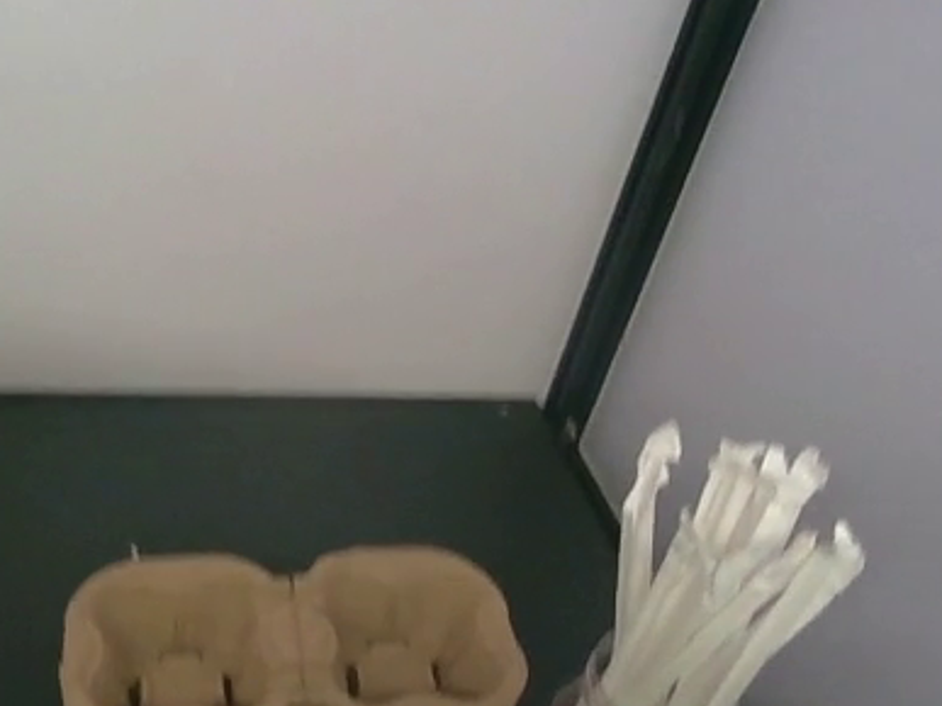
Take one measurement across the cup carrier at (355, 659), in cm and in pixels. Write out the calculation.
True size ≈ 21.7 cm
Edge pixels: (59, 669), (523, 654)
Size in pixels = sqrt((523 - 59)^2 + (669 - 654)^2) = 464 px
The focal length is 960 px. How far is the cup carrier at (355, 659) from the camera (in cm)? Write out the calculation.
Depth = focal length * true size / size in pixels = 960 * 21.7 / 464 = 44.9 cm
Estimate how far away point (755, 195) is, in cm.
57.3
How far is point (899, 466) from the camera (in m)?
0.470
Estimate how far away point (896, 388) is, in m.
0.470
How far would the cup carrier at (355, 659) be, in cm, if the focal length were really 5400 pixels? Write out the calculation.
Depth = focal length * true size / size in pixels = 5400 * 21.7 / 464 = 252.5 cm
